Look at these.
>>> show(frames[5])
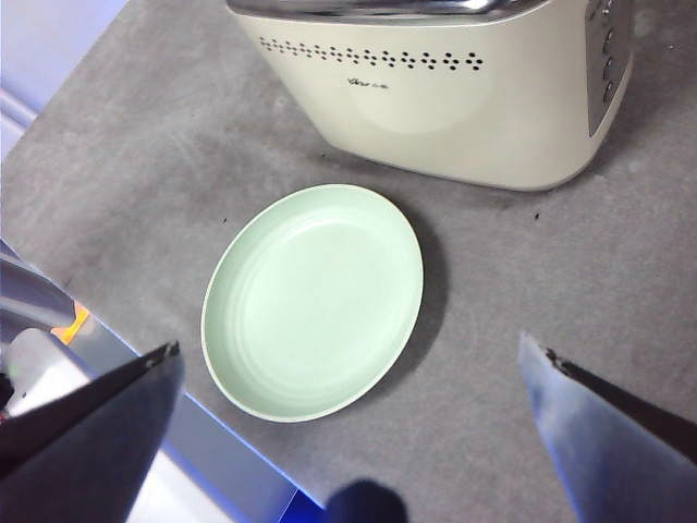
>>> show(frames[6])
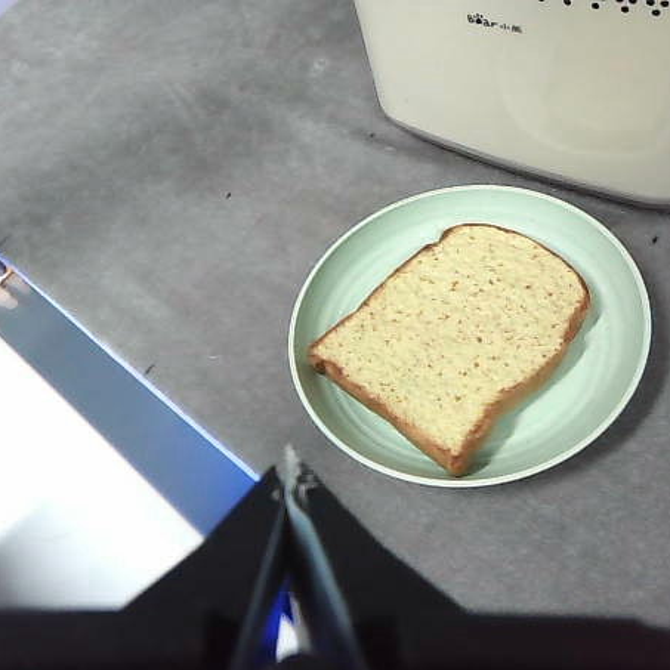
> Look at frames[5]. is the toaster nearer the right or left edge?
Right
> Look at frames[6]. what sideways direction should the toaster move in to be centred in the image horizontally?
Left
